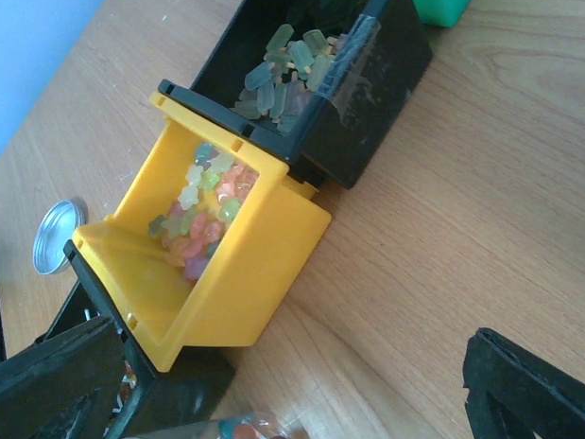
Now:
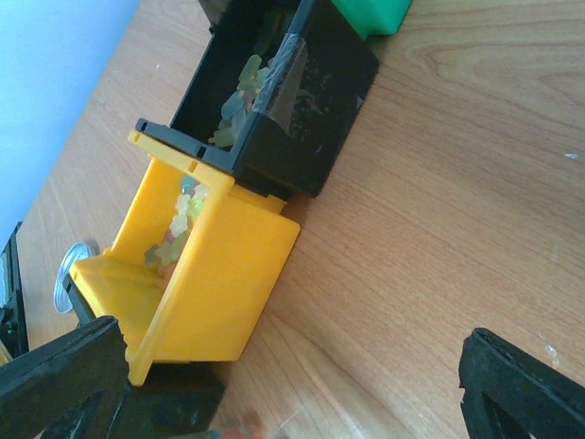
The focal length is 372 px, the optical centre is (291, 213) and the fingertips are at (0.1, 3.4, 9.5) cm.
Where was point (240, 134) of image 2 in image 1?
[292, 115]
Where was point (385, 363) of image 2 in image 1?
[417, 366]
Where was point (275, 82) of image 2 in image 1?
[345, 67]
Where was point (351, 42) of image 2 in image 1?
[415, 31]
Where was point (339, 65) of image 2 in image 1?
[400, 55]
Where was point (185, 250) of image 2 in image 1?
[229, 236]
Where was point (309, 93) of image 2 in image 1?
[368, 81]
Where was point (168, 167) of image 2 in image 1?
[185, 135]
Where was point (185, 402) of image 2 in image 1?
[192, 385]
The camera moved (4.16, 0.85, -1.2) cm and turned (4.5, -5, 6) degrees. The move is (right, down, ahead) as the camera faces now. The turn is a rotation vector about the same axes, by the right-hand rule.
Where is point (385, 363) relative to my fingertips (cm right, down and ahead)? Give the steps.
In image 1: (417, 366)
Lens distortion: small
Corrected for the turn = (417, 366) rotated by (-4.5, 5, -6) degrees = (478, 391)
Disparity in x = 478 − 385 = 93 px
Pixels from centre = 478 − 291 = 187 px
Depth = (focal length × move right − pixels from centre × move ahead) ÷ disparity = (372 × 4.16 − 187 × (-1.2)) ÷ 93 = (1547.52 − (-224.4)) ÷ 93 = 1771.92 ÷ 93 = 19.1 cm
Right of the camera = (x − centre x) × depth ÷ focal length = (385 − 291) × 19.1 ÷ 372 = 4.8 cm
Down from the camera = (y − centre y) × depth ÷ focal length = (363 − 213) × 19.1 ÷ 372 = 7.7 cm
Offset = (right, down, depth) − fingertips = (4.8, 7.7, 19.1) − (0.1, 3.4, 9.5) = (4.7, 4.3, 9.6) cm
If I closed now, would that point be between the fingertips? no
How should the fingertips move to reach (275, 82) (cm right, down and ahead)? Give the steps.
In image 1: (345, 67)
Lens distortion: small
Corrected for the turn = (345, 67) rotated by (-4.5, 5, -6) degrees = (363, 91)
Disparity in x = 363 − 275 = 88 px
Pixels from centre = 363 − 291 = 72 px
Depth = (focal length × move right − pixels from centre × move ahead) ÷ disparity = (372 × 4.16 − 72 × (-1.2)) ÷ 88 = (1547.52 − (-86.4)) ÷ 88 = 1633.92 ÷ 88 = 18.6 cm
Right of the camera = (x − centre x) × depth ÷ focal length = (275 − 291) × 18.6 ÷ 372 = -0.8 cm
Down from the camera = (y − centre y) × depth ÷ focal length = (82 − 213) × 18.6 ÷ 372 = -6.6 cm
Offset = (right, down, depth) − fingertips = (-0.8, -6.6, 18.6) − (0.1, 3.4, 9.5) = (-0.9, -10.0, 9.1) cm
If I closed now, would that point be between the fingertips? no
